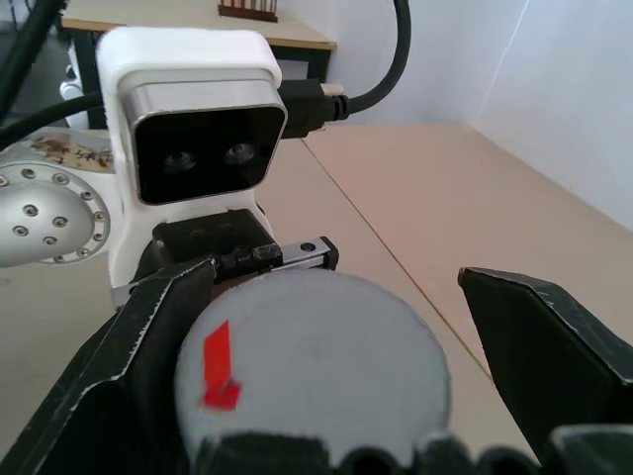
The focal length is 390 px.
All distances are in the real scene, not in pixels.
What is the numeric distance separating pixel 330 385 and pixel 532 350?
0.132 feet

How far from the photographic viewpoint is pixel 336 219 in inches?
18.46

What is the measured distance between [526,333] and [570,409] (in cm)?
1.4

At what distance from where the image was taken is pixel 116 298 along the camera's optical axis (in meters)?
0.131

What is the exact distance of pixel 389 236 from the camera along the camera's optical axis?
1.508ft

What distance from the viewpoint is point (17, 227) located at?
0.549 ft

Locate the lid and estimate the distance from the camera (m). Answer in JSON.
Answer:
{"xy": [312, 370], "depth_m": 0.063}

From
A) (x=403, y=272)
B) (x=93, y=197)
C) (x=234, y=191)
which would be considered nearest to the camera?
(x=234, y=191)

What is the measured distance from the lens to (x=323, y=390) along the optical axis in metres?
0.061

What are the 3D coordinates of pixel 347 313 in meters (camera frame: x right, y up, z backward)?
(0.007, -0.014, -0.072)

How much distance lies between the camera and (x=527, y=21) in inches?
26.47

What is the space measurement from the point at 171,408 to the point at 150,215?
0.262 ft

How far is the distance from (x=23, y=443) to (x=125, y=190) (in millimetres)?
84

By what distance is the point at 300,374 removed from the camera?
0.063m

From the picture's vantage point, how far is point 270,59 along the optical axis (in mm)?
107

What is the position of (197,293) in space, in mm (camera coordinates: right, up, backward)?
(-25, -13, -86)

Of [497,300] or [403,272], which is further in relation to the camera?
[403,272]

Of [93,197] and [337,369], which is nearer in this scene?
[337,369]
